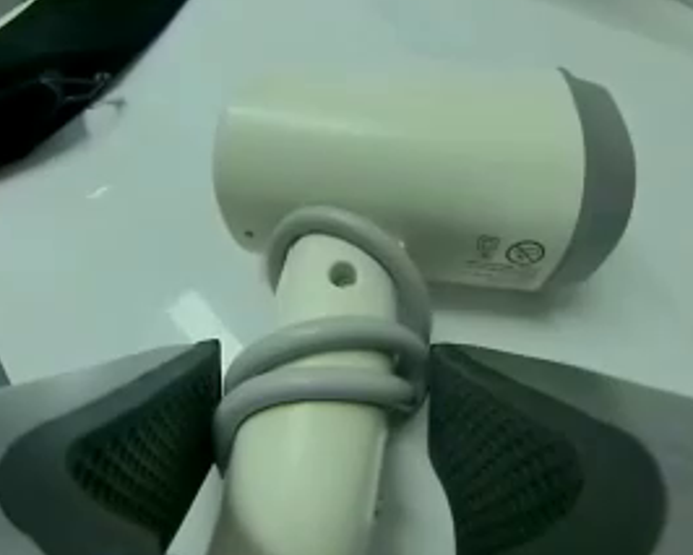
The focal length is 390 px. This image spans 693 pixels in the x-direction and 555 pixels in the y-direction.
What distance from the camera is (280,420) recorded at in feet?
0.272

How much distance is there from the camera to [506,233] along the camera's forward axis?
0.347 ft

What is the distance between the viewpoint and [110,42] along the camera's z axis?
9.85 inches

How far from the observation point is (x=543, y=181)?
0.325 feet

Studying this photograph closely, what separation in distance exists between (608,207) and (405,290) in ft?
0.208

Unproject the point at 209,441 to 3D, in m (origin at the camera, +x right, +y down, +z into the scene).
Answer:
(-0.033, 0.043, 0.099)

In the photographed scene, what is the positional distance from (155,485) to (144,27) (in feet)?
1.119

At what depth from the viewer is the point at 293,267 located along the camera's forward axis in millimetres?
102

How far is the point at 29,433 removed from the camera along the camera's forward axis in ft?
0.167

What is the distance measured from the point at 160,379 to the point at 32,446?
0.098 feet

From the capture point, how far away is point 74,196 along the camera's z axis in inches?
7.38

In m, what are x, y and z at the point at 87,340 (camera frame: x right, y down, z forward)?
(-0.106, 0.032, 0.150)

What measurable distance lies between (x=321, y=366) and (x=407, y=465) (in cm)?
6.9

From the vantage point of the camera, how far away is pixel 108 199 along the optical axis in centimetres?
18.5

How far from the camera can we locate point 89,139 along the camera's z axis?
0.685 feet

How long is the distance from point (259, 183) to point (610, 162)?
3.94 inches

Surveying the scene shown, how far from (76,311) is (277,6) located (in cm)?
28.2

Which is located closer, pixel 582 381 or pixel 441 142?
pixel 582 381

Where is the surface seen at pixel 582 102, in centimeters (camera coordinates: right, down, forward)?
(7.0, -4.6, 9.9)

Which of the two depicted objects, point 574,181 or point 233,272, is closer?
point 574,181

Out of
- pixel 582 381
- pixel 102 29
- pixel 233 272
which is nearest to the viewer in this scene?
pixel 582 381

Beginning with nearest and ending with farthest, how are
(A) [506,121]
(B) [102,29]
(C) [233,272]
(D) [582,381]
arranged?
(D) [582,381]
(A) [506,121]
(C) [233,272]
(B) [102,29]
